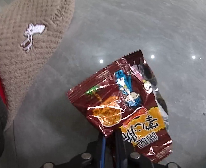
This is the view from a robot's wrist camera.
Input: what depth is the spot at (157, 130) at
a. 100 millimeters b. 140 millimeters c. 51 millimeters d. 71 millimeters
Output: a.
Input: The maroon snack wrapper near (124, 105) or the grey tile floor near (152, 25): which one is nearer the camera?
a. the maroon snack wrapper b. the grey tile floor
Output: a.
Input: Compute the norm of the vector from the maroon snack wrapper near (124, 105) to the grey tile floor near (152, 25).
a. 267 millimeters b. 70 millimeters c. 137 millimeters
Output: c.
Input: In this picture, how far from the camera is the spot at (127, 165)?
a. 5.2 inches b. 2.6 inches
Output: b.
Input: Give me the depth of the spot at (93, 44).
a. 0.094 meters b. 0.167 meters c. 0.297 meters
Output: b.
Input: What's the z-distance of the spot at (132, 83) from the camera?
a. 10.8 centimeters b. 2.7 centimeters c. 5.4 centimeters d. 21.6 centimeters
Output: a.
